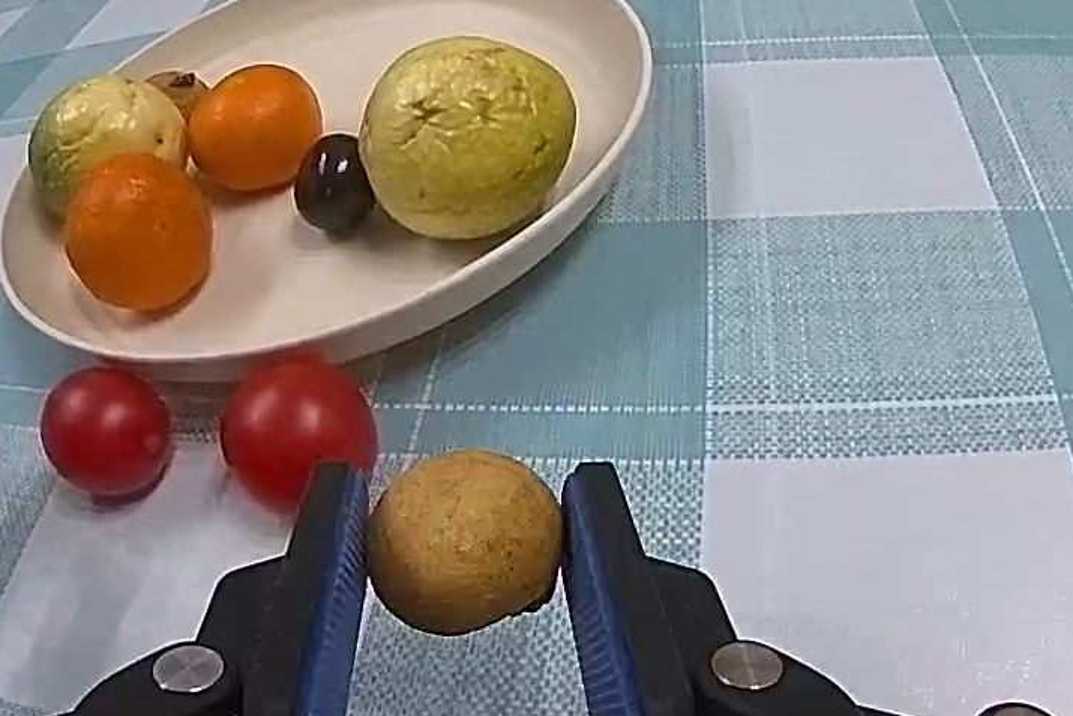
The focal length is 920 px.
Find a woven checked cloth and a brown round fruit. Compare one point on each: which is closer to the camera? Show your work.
Woven checked cloth: at (962, 318), depth ≈ 18.1 cm
Brown round fruit: at (462, 535), depth ≈ 10.9 cm
Depths: 10.9 < 18.1
Closer: brown round fruit
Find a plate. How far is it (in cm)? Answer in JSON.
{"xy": [279, 284], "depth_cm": 23.8}
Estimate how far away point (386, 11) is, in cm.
33.1
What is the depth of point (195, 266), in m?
0.23
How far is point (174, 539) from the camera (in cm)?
18.7
